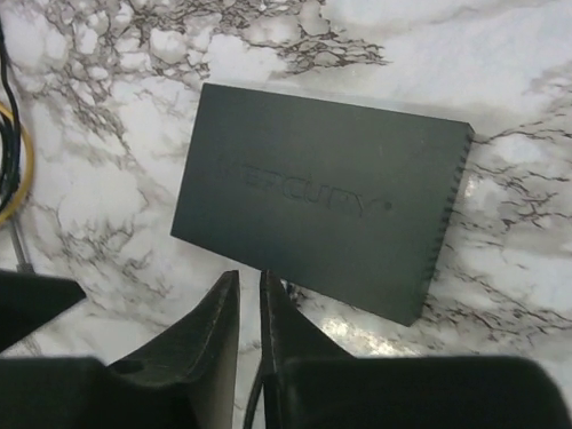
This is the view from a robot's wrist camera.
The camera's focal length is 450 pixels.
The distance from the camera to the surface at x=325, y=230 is 23.6 cm.
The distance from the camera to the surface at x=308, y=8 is 27.3 cm.
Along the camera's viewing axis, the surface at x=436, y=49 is 23.7 cm out.
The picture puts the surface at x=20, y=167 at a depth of 40.8 cm.
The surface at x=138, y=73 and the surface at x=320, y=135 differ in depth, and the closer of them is the surface at x=320, y=135.
